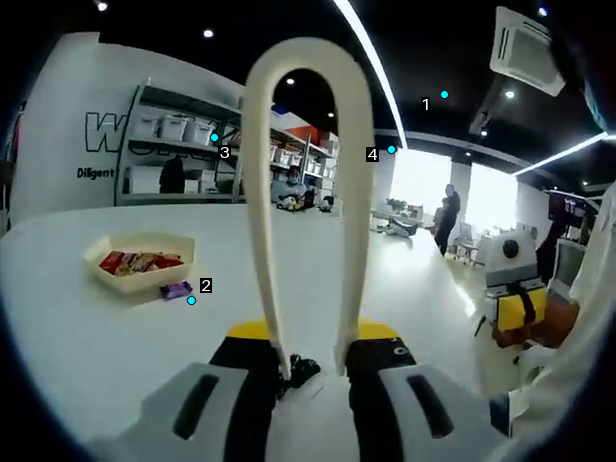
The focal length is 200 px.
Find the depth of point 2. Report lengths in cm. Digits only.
21
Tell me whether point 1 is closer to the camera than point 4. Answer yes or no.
yes
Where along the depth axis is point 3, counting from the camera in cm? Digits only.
252
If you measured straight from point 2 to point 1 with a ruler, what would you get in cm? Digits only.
394
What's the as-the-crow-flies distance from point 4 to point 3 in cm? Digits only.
447
